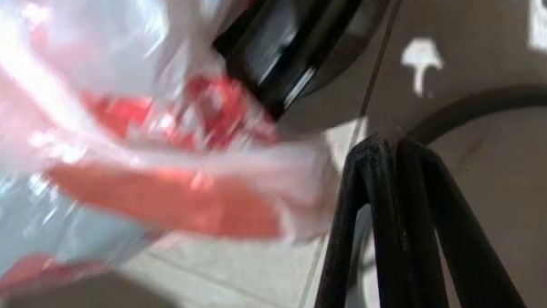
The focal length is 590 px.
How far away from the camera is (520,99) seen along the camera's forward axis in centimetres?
34.6

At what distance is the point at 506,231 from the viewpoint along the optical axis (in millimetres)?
360

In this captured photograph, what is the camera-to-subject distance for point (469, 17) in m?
0.348

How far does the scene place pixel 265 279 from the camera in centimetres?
42.0

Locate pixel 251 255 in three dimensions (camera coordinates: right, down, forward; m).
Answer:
(-0.015, 0.073, 0.426)

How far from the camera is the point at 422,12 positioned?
1.169 feet

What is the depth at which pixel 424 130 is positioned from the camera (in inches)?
14.45

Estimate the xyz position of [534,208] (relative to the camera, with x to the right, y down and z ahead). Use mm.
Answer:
(164, 34, 352)

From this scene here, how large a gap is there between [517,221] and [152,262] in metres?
0.266

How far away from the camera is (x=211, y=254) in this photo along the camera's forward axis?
43.9 cm

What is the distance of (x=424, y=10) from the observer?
356mm

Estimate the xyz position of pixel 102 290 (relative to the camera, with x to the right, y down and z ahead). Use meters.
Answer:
(-0.128, 0.104, 0.464)

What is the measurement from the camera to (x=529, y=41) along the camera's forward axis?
0.340 m
